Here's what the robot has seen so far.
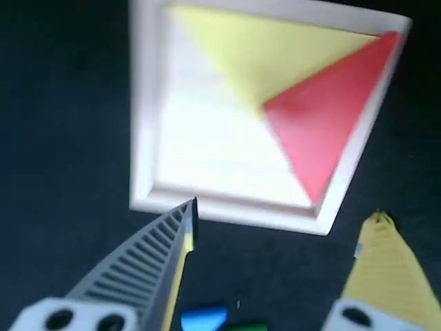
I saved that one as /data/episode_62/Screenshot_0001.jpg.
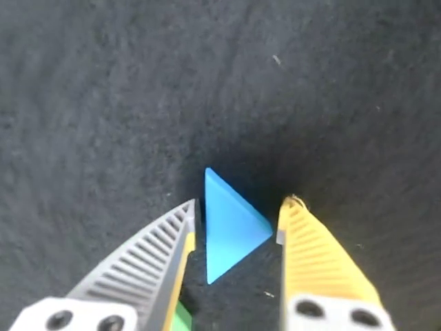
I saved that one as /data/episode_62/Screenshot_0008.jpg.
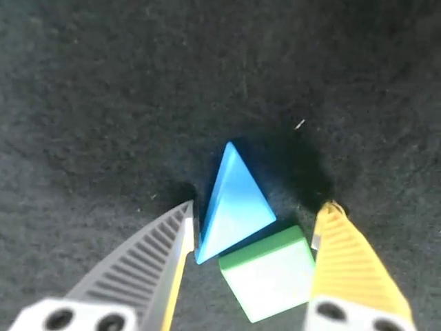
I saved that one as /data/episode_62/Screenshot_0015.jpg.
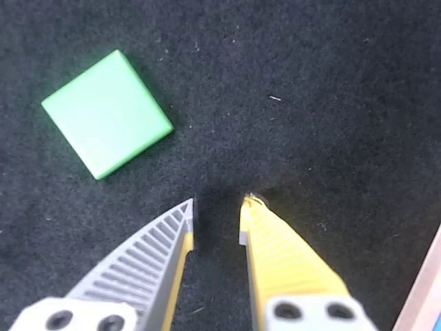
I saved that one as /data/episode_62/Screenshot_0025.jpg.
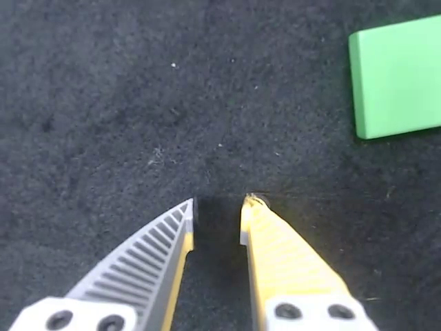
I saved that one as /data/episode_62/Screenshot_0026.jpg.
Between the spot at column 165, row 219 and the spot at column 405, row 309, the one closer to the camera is the spot at column 165, row 219.
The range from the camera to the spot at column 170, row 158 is 4.7 inches.
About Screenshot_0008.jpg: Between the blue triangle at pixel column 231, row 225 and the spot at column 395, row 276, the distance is 3.0 inches.
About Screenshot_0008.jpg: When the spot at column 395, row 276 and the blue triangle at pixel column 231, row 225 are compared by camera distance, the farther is the spot at column 395, row 276.
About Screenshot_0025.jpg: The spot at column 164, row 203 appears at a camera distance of 5.1 inches.
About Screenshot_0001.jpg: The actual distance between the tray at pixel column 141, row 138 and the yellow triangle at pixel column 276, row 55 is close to 3.2 inches.
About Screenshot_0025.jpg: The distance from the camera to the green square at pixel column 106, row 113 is 4.5 inches.
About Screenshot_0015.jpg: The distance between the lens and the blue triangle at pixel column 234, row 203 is 4.3 inches.
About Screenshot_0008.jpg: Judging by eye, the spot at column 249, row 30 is 3.5 inches from the camera.
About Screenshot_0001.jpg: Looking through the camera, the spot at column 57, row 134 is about 6.9 inches away.
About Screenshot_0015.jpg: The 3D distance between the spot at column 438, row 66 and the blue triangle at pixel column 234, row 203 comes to 3.2 inches.
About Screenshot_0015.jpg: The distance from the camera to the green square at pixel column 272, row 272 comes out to 4.8 inches.
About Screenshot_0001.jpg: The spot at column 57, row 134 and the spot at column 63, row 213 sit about 2.3 inches from each other.
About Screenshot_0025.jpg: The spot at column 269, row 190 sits 5.1 inches from the camera.
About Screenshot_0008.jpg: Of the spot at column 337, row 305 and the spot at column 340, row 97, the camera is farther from the spot at column 340, row 97.
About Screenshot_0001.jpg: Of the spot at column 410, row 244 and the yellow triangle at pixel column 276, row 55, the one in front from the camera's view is the yellow triangle at pixel column 276, row 55.
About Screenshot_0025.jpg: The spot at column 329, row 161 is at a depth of 5.1 inches.
